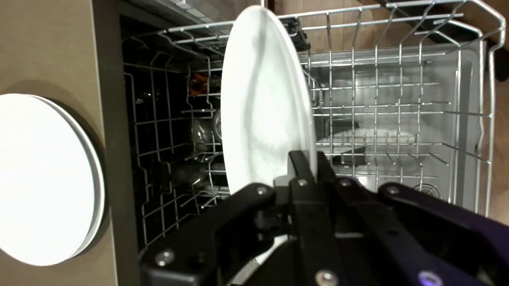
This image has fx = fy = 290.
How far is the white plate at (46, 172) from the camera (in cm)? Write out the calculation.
True span ≈ 19.3 cm
Edges: (47, 104), (47, 265)
Span in the image = 265 - 104 = 161 px
Distance = focal length · true span / span in the image = 290 · 19.3 / 161 = 34.8 cm
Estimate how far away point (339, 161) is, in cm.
61.5
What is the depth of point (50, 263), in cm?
34.9
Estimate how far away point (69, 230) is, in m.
0.337
